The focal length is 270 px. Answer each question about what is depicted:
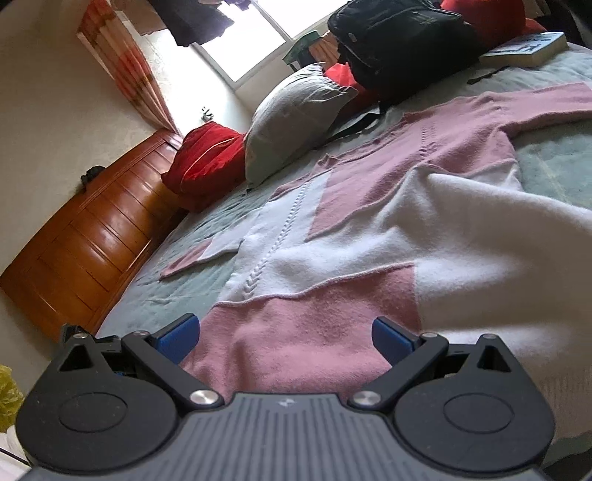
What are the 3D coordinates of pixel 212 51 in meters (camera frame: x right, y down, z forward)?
(-0.771, -2.139, 2.254)

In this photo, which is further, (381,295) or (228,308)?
(228,308)

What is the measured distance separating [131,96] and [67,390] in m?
2.147

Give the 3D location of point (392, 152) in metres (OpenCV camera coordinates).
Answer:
(0.158, -0.152, 0.369)

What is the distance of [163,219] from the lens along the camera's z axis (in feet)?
4.899

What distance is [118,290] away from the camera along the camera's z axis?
46.13 inches

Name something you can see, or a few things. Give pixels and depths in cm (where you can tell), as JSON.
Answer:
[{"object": "wooden headboard", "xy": [81, 237], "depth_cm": 112.0}, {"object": "green blanket", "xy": [551, 167]}, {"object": "grey pillow", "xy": [292, 115], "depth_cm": 74.1}, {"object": "book", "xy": [529, 46]}, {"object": "red cushion", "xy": [207, 159], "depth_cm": 121.8}, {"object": "black backpack", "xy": [400, 41], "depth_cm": 43.7}]

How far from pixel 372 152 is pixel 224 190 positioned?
32.07 inches

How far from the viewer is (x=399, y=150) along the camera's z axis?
0.356m

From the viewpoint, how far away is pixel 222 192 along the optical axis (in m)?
1.131

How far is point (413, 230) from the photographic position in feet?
0.727

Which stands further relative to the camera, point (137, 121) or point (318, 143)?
point (137, 121)

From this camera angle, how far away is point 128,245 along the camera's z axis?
4.243 feet

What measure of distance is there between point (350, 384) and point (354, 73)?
712 millimetres

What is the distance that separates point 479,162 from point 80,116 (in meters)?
1.997

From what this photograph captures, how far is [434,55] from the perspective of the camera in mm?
440

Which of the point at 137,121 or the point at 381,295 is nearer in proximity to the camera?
the point at 381,295

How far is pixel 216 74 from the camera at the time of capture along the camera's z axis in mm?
2388
